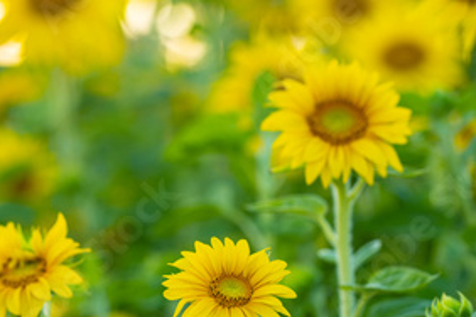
(1) What's the distance from my viewpoint to the sunflower stem seen at column 348, row 311 (metres)?
Solution: 1.4 m
(2) What's the length of the vector from pixel column 304, row 132 to the sunflower stem seen at column 348, row 311 (metres)?
Solution: 0.2 m
(3) how far away is the sunflower center disc seen at column 338, row 122 from the camera in this shot
[metres]
Solution: 1.4 m
(4) How far are the sunflower seen at column 338, row 123 and pixel column 193, row 272 from each other (metres)?
Solution: 0.3 m
(5) Find the distance between the sunflower seen at column 338, row 123 and the camera. [metres]
Solution: 1.3 m
